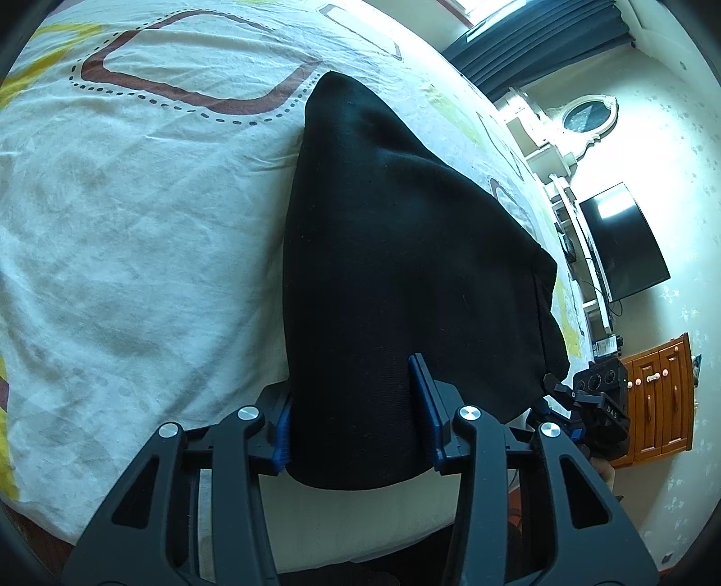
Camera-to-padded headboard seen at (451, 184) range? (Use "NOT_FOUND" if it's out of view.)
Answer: NOT_FOUND
